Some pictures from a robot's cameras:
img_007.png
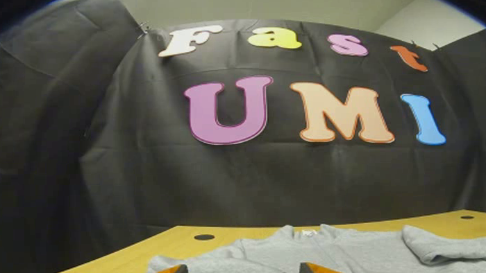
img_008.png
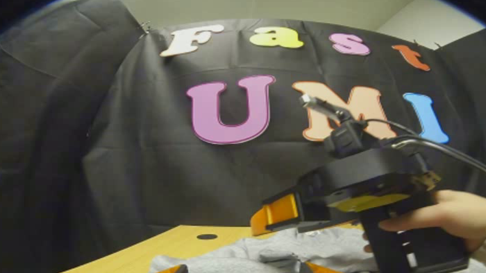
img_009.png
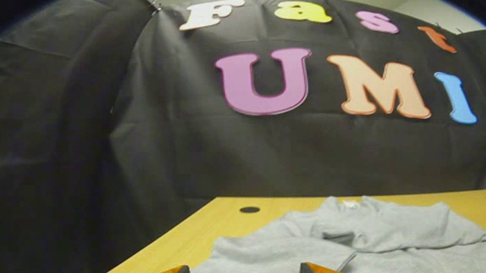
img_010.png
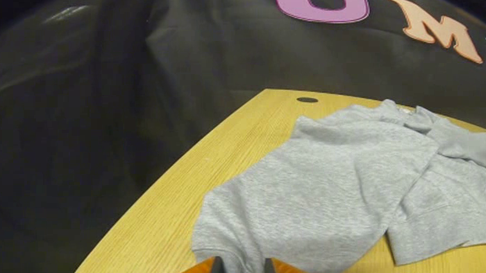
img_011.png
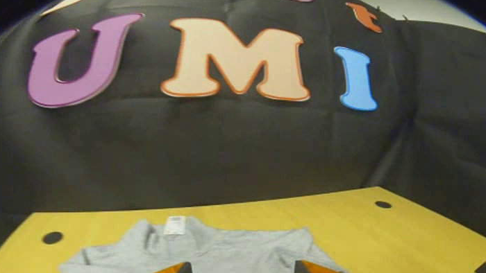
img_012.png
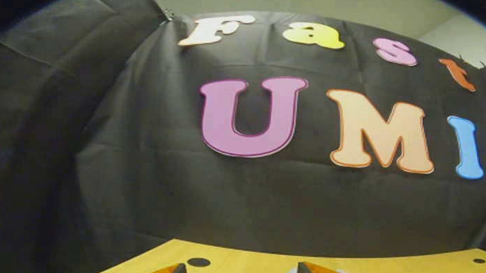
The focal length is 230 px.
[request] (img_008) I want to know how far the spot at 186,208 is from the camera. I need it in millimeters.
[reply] about 659 mm
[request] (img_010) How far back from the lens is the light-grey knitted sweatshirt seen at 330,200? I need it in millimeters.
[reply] about 166 mm
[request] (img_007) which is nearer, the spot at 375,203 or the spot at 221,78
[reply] the spot at 375,203
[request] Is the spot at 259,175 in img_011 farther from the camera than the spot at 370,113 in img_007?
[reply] no
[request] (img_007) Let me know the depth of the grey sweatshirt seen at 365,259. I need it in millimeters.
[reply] about 265 mm
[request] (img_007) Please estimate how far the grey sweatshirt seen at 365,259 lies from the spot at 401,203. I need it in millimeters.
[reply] about 476 mm
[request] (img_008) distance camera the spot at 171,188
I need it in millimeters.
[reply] about 679 mm
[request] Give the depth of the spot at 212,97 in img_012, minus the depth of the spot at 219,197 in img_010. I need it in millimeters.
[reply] 439 mm
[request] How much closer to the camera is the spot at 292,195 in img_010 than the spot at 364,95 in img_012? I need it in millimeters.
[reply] 396 mm
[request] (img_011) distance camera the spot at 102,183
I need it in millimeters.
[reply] about 433 mm
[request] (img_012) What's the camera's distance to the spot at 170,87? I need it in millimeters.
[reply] about 634 mm
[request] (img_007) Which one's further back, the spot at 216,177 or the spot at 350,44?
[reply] the spot at 350,44
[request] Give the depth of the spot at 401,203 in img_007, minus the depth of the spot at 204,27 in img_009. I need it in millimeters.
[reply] -151 mm
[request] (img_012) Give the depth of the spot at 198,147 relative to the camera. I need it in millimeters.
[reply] about 580 mm
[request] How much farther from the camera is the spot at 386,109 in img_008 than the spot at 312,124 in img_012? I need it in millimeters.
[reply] 128 mm
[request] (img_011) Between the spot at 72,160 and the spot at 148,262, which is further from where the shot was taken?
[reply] the spot at 72,160
